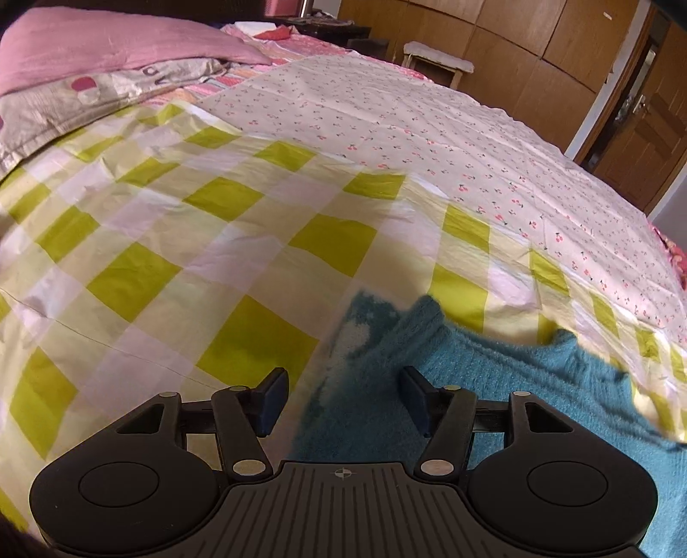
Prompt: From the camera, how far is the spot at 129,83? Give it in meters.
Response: 0.349 m, roughly.

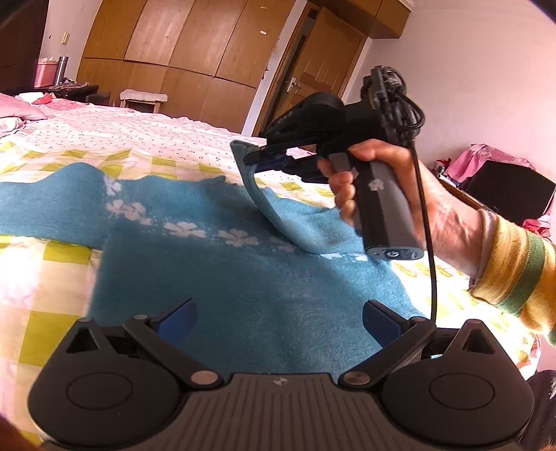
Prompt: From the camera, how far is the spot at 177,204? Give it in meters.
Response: 0.351 m, roughly.

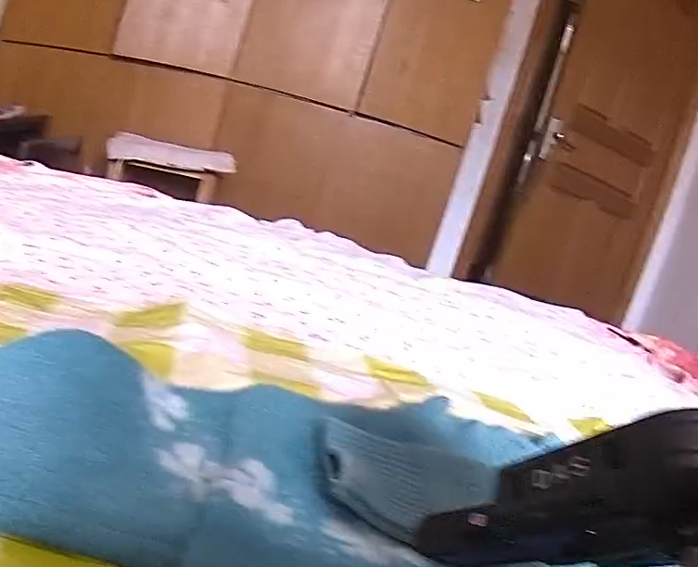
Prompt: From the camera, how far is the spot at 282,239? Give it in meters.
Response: 1.156 m, roughly.

